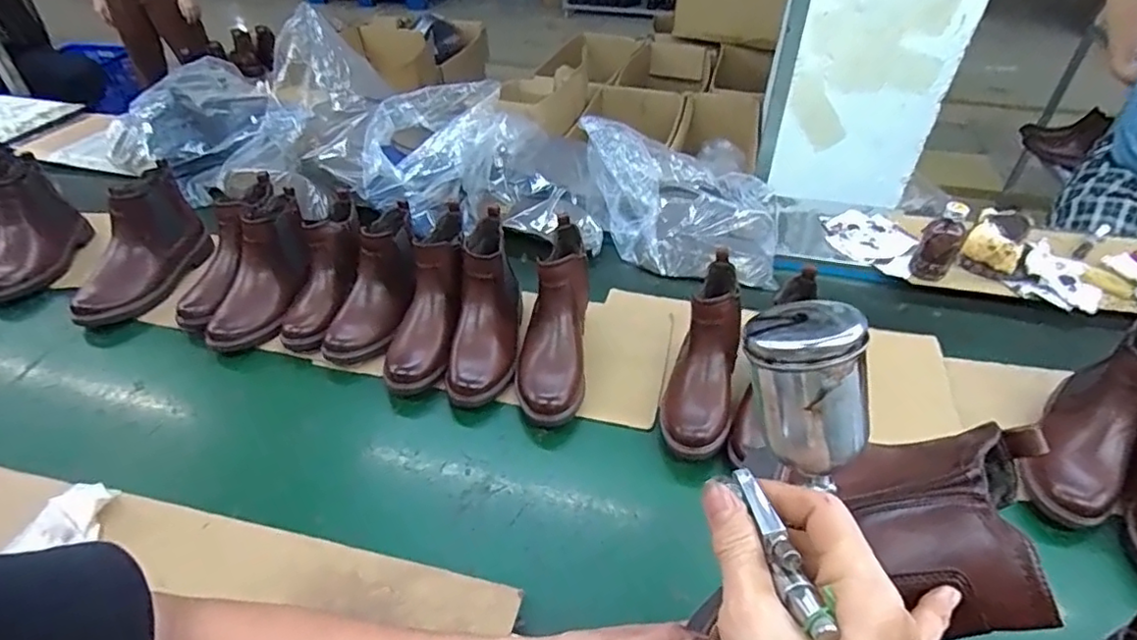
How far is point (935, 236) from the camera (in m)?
1.00
